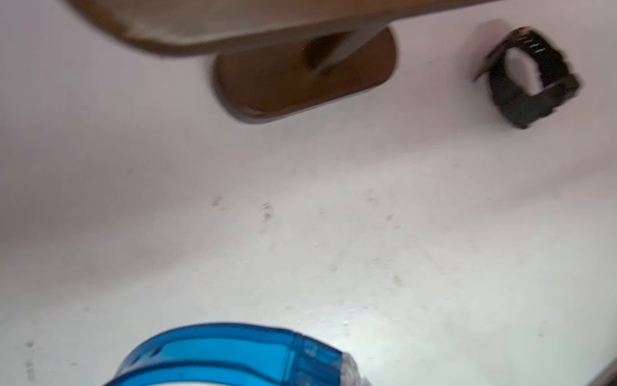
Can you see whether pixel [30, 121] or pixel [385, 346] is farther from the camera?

pixel [385, 346]

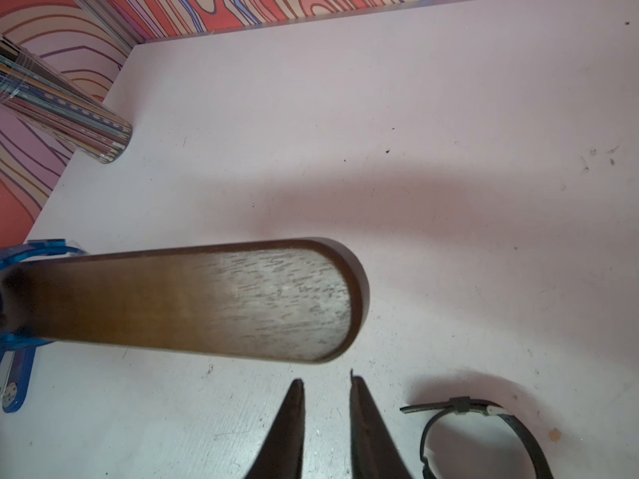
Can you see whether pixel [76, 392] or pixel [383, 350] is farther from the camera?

pixel [76, 392]

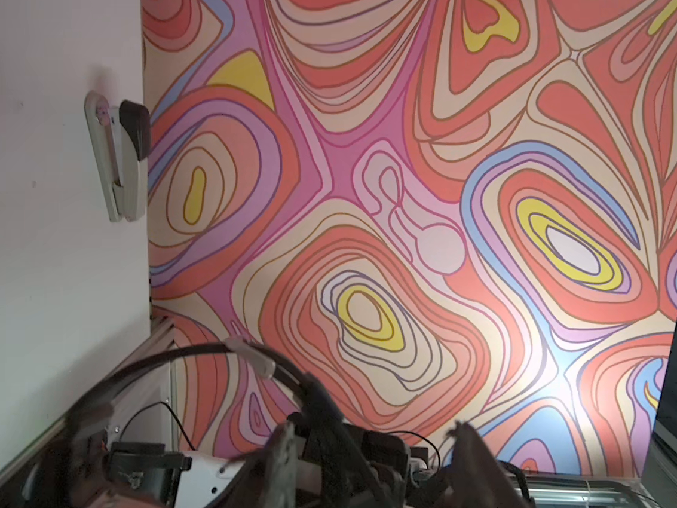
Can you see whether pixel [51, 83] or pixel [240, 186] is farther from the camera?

pixel [240, 186]

